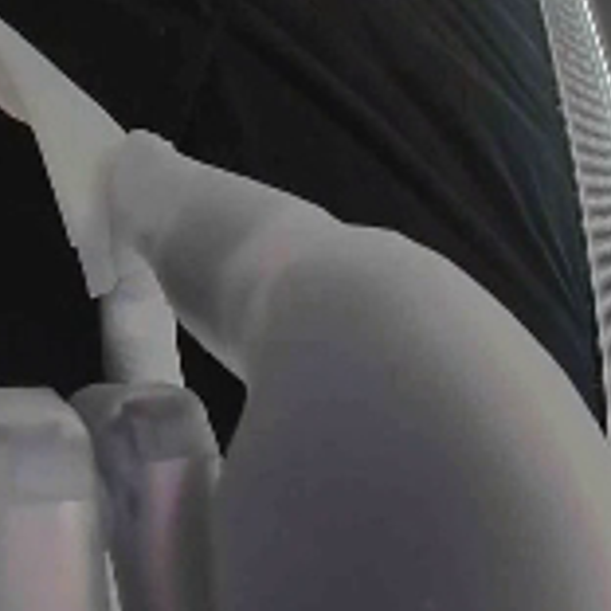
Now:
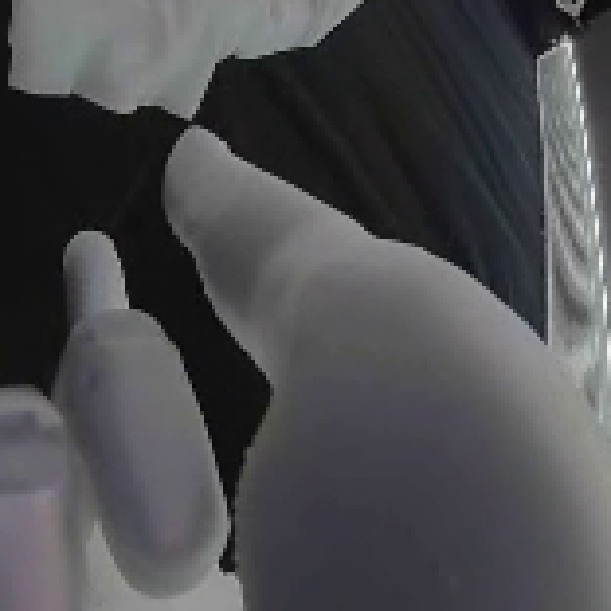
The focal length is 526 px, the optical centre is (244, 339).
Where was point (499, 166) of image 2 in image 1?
[503, 56]
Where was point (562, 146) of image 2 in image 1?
[563, 18]
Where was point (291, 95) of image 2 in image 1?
[285, 53]
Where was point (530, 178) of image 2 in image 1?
[537, 58]
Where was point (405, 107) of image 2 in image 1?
[399, 28]
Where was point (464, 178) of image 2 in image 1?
[470, 79]
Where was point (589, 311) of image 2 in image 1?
out of view
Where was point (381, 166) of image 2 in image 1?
[386, 94]
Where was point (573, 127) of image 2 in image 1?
out of view
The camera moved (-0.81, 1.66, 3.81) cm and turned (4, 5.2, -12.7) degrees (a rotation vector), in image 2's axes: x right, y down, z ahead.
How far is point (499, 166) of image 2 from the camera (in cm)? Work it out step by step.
In image 1: (503, 56)
Lens distortion: too large to triangulate
Estimated depth ≈ 175.0 cm
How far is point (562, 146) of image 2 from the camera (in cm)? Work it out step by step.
In image 1: (563, 18)
Lens distortion: too large to triangulate
Estimated depth ≈ 220.4 cm
